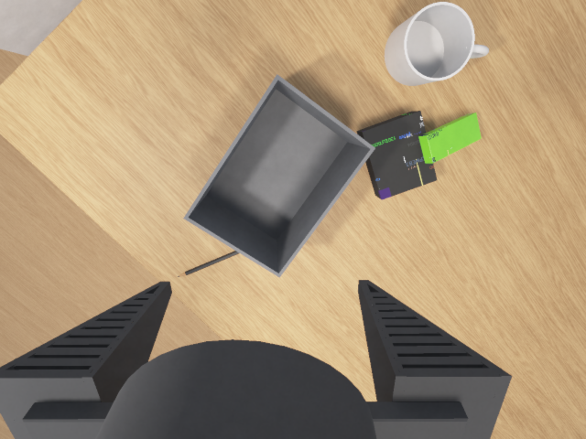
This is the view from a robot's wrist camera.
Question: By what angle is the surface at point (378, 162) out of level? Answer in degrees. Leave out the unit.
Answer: 0

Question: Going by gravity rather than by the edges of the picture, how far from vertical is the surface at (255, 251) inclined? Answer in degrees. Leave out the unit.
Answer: 0

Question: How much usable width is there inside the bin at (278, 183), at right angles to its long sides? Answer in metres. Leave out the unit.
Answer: 0.132

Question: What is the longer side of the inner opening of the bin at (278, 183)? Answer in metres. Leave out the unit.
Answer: 0.191

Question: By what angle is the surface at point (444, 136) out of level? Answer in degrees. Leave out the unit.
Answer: 23

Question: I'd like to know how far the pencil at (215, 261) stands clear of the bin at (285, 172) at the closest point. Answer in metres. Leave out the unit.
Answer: 0.012

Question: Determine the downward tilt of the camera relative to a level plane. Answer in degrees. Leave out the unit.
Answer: 74

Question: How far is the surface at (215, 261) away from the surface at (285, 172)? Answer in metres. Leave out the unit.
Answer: 0.183

